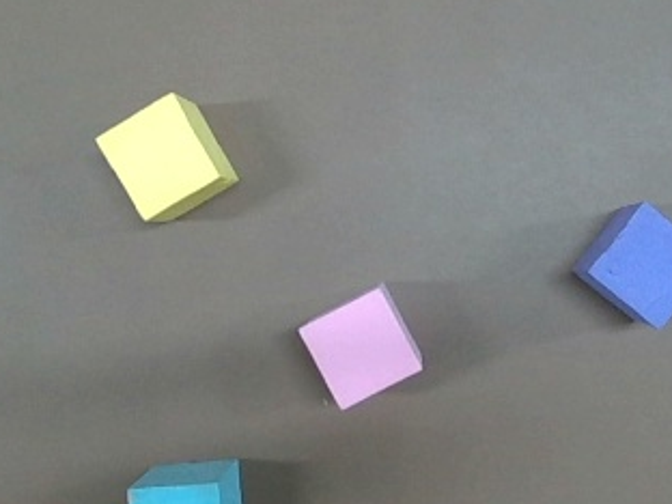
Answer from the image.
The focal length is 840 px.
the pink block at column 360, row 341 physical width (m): 0.061
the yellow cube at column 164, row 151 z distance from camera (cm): 53.4
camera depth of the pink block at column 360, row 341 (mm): 535
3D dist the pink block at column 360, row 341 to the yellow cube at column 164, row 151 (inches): 6.9
